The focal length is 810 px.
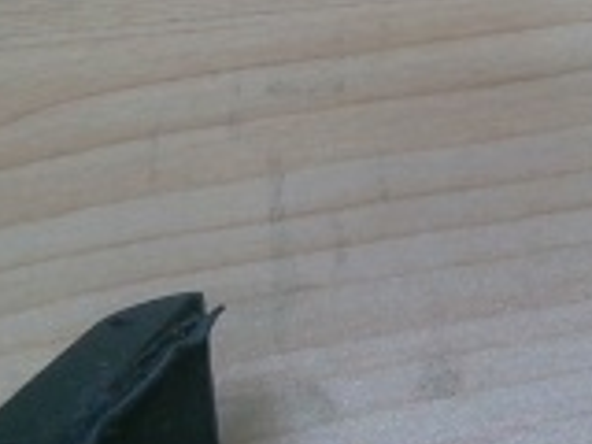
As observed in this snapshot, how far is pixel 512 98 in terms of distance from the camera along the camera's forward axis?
0.136 metres

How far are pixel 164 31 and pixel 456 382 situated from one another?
0.281 ft

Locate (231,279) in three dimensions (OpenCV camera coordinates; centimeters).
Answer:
(-0.9, 0.9, 12.6)

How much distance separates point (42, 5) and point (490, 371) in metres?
0.109

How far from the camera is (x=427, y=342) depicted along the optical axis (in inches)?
4.54

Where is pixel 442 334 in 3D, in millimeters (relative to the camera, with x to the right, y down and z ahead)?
(21, 17, 115)

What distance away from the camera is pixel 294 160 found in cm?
13.6

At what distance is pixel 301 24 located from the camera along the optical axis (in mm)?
152

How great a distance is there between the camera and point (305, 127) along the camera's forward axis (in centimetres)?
13.9

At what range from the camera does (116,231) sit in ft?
0.442

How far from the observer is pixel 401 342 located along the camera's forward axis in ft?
0.380

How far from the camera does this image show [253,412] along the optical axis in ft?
0.375

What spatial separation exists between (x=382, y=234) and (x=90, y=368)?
58 mm

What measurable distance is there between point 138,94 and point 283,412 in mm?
65

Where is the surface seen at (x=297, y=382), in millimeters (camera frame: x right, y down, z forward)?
(1, 23, 116)

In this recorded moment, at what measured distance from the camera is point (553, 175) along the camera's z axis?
126 millimetres

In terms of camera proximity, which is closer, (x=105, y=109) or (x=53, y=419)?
(x=53, y=419)

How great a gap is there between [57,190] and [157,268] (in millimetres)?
24

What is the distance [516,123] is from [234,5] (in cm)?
5.8

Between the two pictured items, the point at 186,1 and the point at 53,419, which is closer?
the point at 53,419
